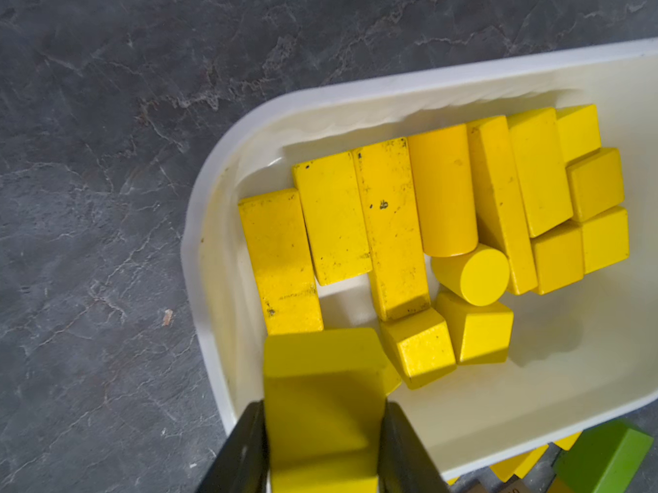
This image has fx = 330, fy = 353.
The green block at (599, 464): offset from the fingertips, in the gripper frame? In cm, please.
right 19.8, down 15.2 and forward 7.7
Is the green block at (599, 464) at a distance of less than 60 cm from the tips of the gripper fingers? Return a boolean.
true
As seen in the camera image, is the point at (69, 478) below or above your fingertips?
below
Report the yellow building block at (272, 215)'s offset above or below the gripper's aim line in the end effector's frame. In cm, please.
up 2.5
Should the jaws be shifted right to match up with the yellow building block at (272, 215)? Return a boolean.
false
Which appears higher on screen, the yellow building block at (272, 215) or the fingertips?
the yellow building block at (272, 215)
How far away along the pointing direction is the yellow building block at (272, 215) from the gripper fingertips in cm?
8.3
